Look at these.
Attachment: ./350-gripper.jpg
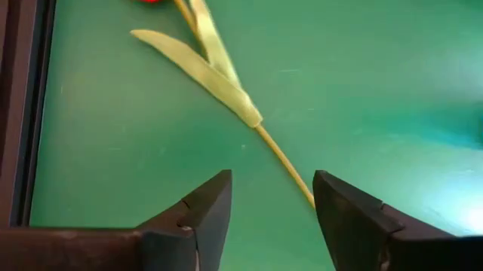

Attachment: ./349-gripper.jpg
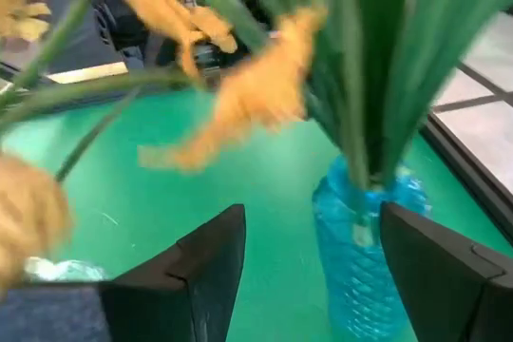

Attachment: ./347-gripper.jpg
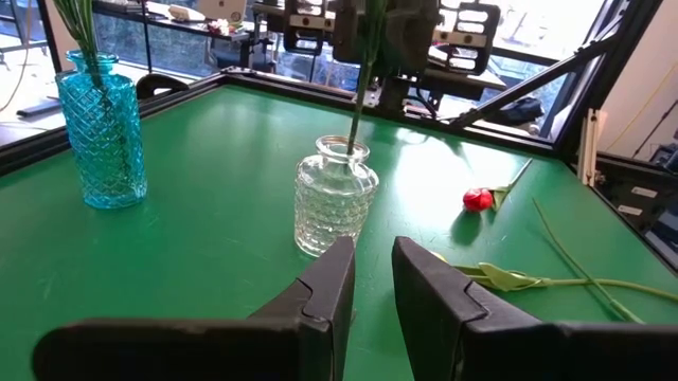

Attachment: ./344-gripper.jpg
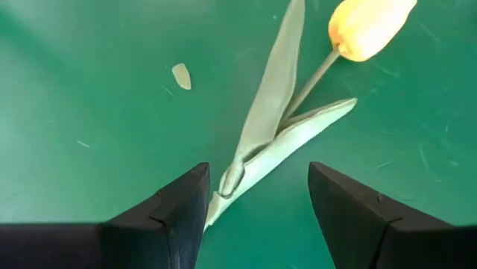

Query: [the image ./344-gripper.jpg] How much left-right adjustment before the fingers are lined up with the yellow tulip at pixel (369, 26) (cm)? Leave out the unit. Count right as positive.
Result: 5.6
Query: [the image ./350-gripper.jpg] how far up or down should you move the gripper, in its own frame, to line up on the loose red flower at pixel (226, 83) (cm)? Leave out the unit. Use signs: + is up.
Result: 3.3
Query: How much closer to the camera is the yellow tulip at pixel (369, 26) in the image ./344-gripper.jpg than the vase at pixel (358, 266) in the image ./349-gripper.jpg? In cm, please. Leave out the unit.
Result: 2.1
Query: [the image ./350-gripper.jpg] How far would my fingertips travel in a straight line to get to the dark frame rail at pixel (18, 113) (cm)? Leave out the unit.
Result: 16.4
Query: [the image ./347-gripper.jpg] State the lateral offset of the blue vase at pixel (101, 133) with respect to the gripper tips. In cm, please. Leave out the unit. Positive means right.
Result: -22.0
